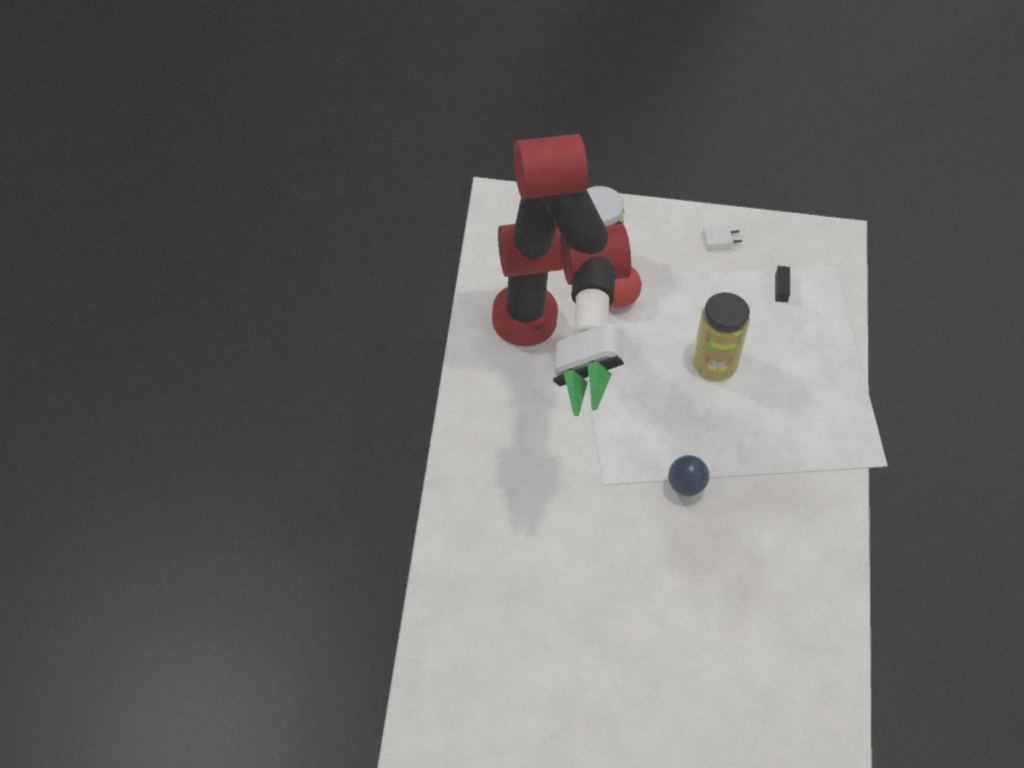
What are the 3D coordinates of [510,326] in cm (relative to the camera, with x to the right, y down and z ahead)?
(-0.2, -8.3, 250.8)

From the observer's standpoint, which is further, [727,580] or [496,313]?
[496,313]

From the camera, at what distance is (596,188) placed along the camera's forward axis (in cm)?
252.8

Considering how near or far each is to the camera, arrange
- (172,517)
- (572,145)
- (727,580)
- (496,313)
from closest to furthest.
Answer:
(572,145)
(727,580)
(496,313)
(172,517)

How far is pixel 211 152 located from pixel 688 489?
5.291 feet

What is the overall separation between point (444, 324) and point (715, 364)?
0.982 metres

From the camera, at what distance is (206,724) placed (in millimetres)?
2871

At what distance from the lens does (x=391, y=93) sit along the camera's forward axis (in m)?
3.695

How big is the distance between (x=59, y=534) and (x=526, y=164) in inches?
52.67

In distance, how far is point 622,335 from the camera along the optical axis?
2192mm

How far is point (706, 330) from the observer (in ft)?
7.963

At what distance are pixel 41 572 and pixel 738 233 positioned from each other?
4.376 feet

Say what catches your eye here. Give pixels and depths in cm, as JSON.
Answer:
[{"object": "jar", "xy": [721, 336], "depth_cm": 241.7}, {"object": "plug", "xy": [719, 237], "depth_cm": 264.2}]

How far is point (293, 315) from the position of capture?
3352mm

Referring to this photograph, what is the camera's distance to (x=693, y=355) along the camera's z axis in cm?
250.5

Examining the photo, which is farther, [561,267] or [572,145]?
[561,267]

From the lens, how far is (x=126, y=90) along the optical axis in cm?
366.7

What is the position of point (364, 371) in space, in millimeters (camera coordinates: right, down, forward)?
(-278, -24, 3285)
